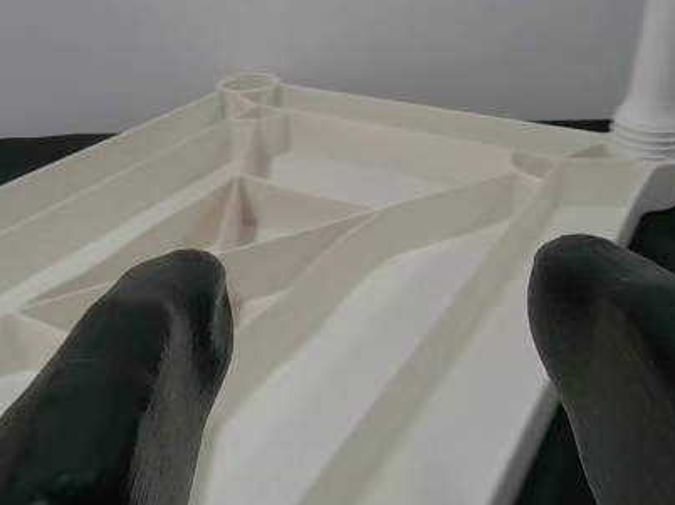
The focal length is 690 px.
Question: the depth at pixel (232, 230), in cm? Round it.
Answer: 41 centimeters.

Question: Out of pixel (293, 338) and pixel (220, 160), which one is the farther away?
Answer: Pixel (220, 160).

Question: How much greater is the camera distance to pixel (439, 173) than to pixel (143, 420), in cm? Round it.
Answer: 41 centimeters.

